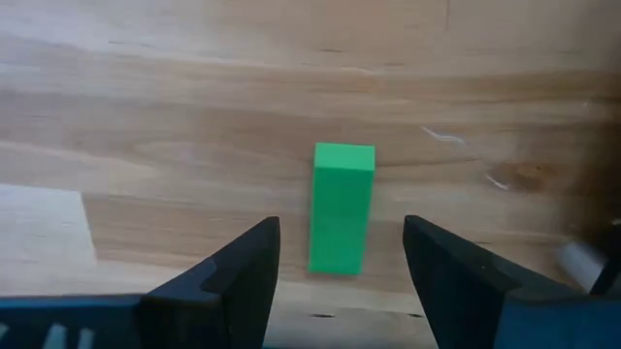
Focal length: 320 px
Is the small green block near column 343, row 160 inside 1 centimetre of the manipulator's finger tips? Nope.
